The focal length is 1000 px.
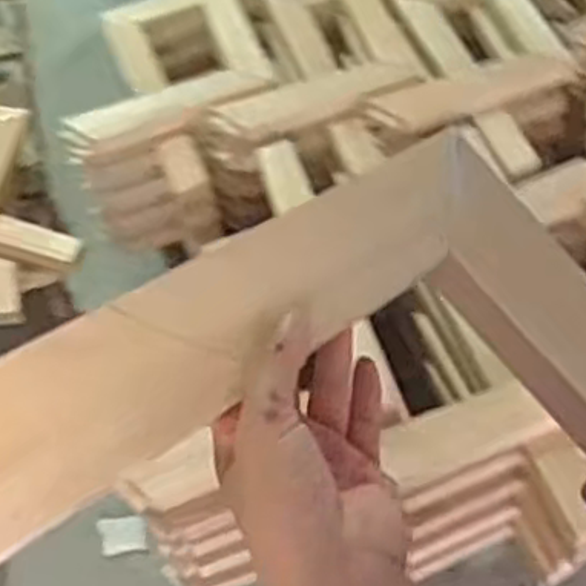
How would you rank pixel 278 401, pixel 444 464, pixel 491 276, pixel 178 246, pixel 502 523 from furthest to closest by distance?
pixel 178 246 > pixel 502 523 > pixel 444 464 > pixel 491 276 > pixel 278 401

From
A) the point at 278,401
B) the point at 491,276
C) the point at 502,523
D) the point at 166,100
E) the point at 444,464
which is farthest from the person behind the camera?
the point at 166,100

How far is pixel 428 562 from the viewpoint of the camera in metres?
1.171

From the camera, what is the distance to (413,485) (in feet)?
3.399

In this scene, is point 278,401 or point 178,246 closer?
point 278,401

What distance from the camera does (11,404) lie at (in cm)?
37.8

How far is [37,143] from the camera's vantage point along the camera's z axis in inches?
68.96

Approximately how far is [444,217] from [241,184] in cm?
98.1

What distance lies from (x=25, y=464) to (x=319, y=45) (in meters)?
1.258

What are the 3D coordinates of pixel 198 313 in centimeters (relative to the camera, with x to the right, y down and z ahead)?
(-3.8, 0.8, 41.2)

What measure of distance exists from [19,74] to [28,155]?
0.310 m

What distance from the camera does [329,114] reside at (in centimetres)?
137.7

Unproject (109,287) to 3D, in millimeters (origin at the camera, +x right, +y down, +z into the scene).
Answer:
(-285, -9, 1584)

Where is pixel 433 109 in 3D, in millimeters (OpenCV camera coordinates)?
(200, -261, 1408)

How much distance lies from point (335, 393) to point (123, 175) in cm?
103.7

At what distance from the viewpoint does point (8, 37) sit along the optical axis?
6.447 ft

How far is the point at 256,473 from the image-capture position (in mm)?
369

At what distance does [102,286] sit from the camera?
5.196ft

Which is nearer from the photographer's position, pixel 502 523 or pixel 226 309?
pixel 226 309

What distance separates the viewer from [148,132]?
1.393m

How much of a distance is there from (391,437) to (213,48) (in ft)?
2.843

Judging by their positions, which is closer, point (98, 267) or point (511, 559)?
point (511, 559)

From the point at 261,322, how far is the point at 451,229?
111mm
